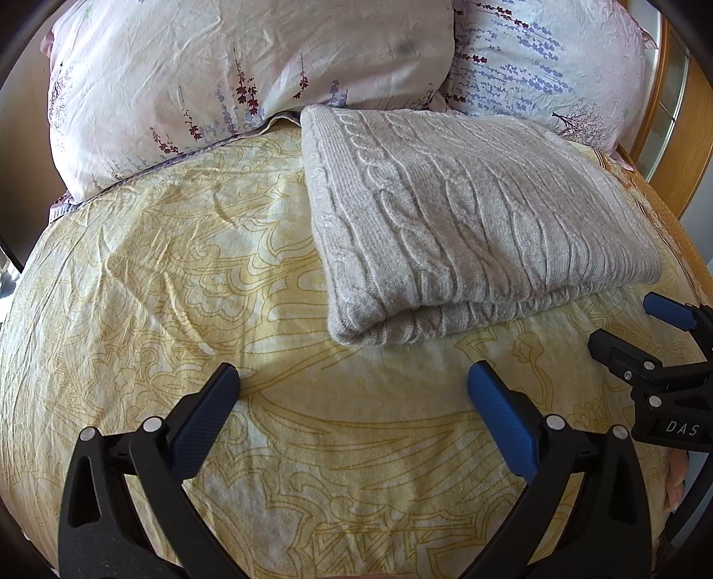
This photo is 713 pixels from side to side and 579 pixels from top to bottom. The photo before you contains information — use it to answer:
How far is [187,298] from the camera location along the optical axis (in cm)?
11.4

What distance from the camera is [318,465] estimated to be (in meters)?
0.076

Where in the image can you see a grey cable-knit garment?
(468, 223)

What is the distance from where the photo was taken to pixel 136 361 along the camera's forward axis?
3.86 inches

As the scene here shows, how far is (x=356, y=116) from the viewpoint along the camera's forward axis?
0.143 meters

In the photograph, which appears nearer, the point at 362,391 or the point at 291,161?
the point at 362,391

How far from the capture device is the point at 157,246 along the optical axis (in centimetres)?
13.4

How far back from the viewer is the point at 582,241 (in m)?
0.089

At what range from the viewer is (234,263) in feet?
0.410

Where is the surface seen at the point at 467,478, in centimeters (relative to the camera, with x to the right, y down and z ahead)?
(3.9, 6.5, 7.2)

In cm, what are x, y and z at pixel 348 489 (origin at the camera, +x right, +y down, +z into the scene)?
(-0.2, 6.4, 7.1)

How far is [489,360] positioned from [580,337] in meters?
0.062

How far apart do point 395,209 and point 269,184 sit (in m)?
0.107

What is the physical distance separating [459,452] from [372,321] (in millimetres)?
56

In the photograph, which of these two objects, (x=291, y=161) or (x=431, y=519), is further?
(x=291, y=161)

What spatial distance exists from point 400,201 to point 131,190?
255 mm

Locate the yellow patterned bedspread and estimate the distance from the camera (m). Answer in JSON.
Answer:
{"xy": [178, 290], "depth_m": 0.117}

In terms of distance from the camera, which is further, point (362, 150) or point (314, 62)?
point (314, 62)

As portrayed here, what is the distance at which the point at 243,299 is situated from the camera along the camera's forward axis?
11.3 cm
